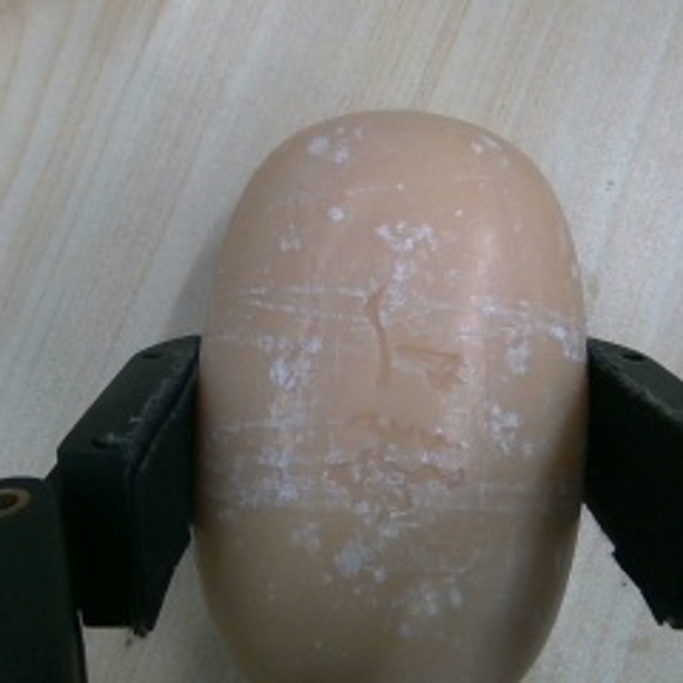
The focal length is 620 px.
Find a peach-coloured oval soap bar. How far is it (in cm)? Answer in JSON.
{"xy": [394, 348], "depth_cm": 7.5}
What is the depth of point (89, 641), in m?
0.109
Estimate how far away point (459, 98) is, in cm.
12.7
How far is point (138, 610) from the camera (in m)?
0.070
